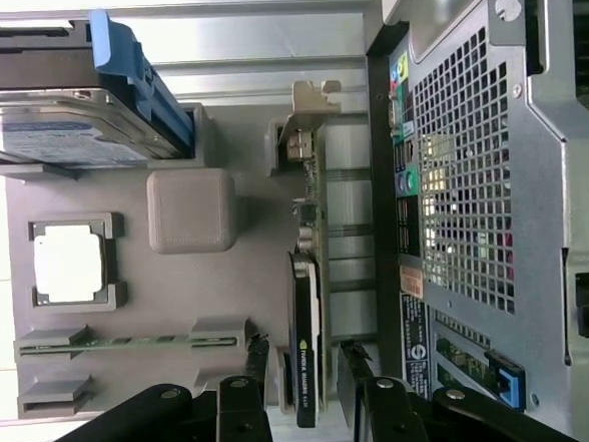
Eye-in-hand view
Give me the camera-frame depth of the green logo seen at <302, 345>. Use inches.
7.8 in, roughly.

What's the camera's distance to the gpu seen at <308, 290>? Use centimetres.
Maybe 19.8 cm.

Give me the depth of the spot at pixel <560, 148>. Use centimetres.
Close to 11.7 cm.

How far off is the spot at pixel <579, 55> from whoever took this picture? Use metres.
I'd say 0.271 m.

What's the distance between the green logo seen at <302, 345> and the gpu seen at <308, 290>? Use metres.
It's about 0.029 m.

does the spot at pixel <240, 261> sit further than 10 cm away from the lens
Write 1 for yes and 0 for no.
1

